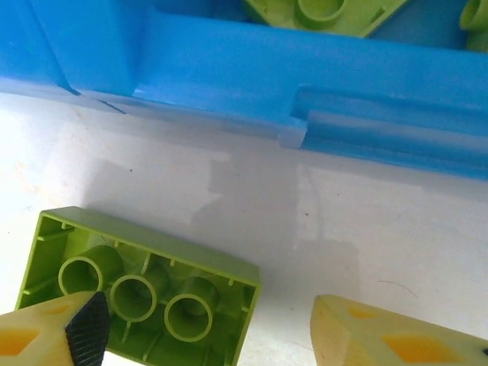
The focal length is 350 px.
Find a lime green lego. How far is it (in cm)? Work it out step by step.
Position in the image: (182, 296)
Edges: (117, 354), (157, 232)
Span in the image = √((157 − 117)² + (354 − 232)²) = 128 px
True span ≈ 3.7 cm
Depth = focal length × true span / span in the image = 350 × 3.7 / 128 = 10.1 cm
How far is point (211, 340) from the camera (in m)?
0.11
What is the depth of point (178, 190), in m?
0.11
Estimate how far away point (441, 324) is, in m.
0.10
